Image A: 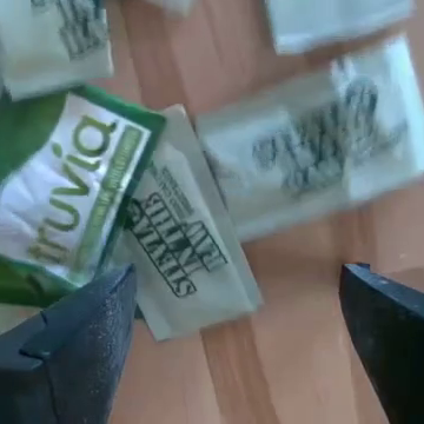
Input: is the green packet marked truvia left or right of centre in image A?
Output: left
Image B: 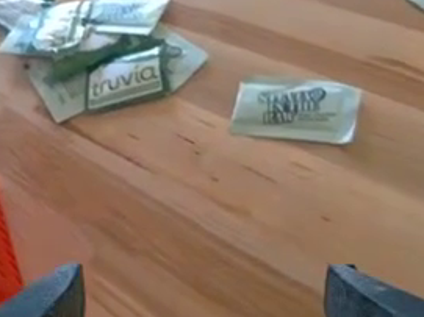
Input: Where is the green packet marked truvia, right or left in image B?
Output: left
